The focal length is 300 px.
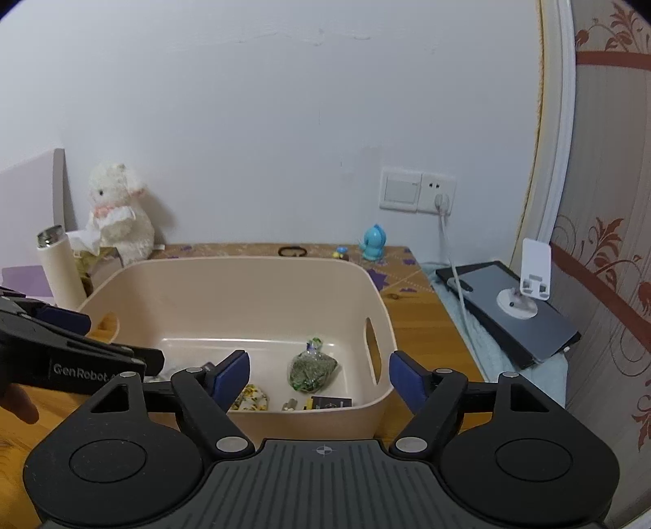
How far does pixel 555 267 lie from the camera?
2.013 feet

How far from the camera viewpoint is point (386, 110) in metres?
0.539

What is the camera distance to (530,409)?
2.72 inches

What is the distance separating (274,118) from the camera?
0.540 meters

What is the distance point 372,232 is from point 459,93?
1.232ft

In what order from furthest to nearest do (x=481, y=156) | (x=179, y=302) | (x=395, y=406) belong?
(x=481, y=156) → (x=179, y=302) → (x=395, y=406)

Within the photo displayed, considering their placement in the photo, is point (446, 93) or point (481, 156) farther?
point (481, 156)

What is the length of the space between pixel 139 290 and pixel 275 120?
0.419m

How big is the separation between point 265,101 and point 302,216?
0.867 ft

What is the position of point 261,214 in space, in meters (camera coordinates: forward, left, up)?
(0.647, 0.138, 0.156)

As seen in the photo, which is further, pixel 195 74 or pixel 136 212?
pixel 136 212

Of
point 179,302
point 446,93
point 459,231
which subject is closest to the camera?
point 179,302

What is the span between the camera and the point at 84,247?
1.471 feet

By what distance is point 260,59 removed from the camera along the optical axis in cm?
47.0

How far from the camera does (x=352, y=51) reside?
470mm

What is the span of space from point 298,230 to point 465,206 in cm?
39.8

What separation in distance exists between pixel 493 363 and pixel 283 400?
0.384 metres

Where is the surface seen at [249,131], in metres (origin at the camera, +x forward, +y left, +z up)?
(0.550, 0.154, 0.313)

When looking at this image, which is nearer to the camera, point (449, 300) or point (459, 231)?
point (449, 300)

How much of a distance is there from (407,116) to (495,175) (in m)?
0.261

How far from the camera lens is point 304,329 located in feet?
1.256

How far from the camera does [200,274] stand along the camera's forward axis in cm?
34.2

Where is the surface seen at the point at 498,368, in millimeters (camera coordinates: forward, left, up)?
(468, -312, -149)
